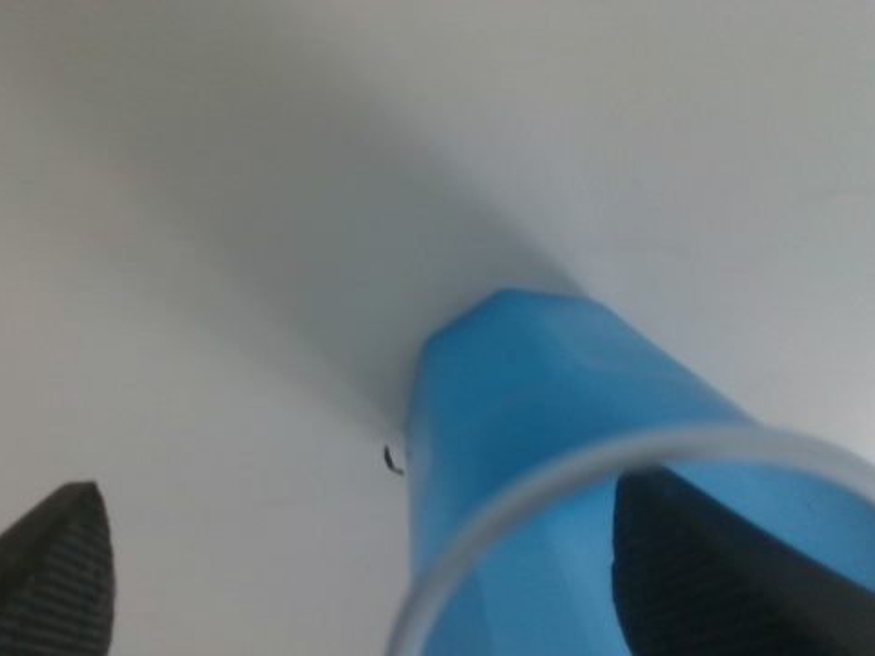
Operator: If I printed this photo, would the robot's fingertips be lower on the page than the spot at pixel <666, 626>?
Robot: No.
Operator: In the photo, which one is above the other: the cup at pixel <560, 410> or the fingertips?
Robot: The cup at pixel <560, 410>.
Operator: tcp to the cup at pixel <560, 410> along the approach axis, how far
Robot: About 1.7 inches.
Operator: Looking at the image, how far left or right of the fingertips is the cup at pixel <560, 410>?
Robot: 1.5 inches right.
